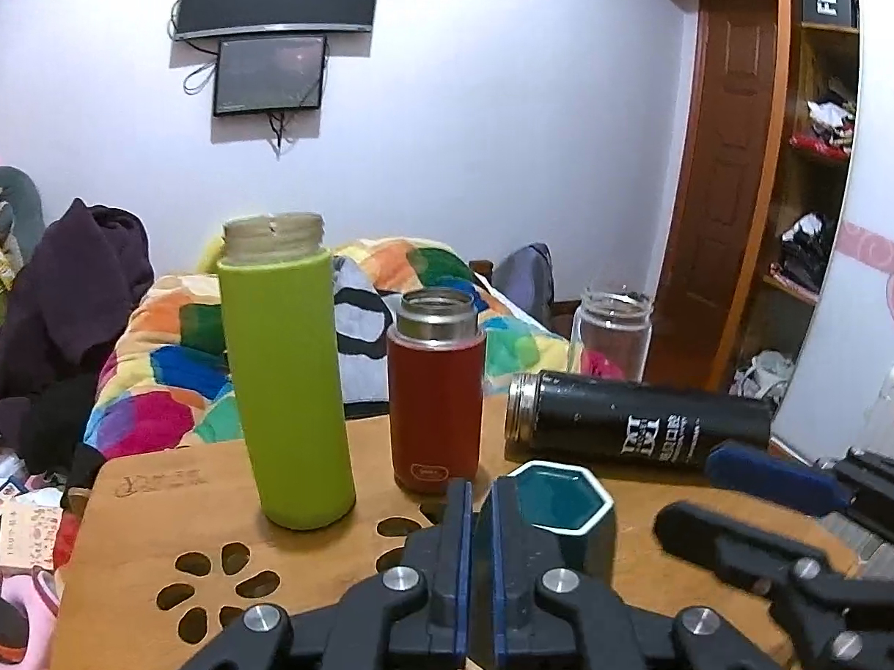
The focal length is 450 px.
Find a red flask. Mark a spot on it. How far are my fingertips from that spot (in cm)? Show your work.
Where the fingertips would meet: at (487, 495), depth ≈ 13.1 cm
Red flask: at (435, 339), depth ≈ 25.3 cm
Forward = object depth - fingertip depth = 25.3 - 13.1 = 12.2 cm
Right of the fingertips ≈ -2.9 cm
Down from the fingertips ≈ -5.7 cm
Straight-line distance = √(forward² + right² + down²) = √(12.2² + (-2.9)² + (-5.7)²) = 13.8 cm
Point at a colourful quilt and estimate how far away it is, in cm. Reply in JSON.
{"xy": [163, 391], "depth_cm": 51.0}
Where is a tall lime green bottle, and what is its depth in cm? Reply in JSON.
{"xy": [276, 266], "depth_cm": 18.7}
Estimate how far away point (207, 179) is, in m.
1.307
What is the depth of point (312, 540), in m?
0.246
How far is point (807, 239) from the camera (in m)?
1.251
